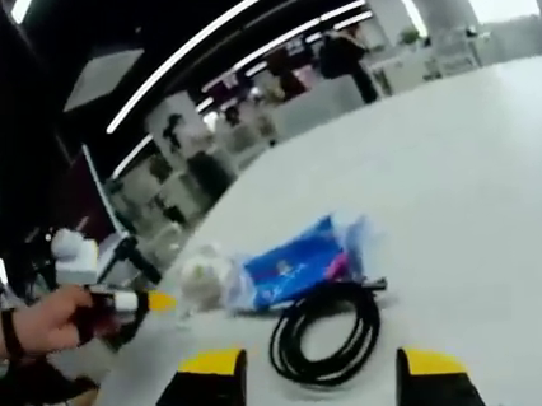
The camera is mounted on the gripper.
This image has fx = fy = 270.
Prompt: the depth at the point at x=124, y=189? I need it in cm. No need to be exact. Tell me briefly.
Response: Approximately 424 centimeters.

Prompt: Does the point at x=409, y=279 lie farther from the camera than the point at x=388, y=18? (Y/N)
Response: N

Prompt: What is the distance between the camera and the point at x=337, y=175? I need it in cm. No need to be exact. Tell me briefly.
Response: About 55 centimeters from the camera.

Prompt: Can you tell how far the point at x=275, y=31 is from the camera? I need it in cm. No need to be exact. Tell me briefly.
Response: 376 centimeters or so.

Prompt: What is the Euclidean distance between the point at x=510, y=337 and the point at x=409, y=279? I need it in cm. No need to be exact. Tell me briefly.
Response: My estimate is 12 centimeters.

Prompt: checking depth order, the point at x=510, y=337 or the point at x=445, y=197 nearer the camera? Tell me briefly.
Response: The point at x=510, y=337 sits closer.

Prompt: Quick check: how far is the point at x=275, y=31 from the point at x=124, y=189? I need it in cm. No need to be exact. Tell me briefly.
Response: They're about 360 centimeters apart.

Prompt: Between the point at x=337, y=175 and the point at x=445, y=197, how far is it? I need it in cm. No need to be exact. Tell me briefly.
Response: Just about 27 centimeters.

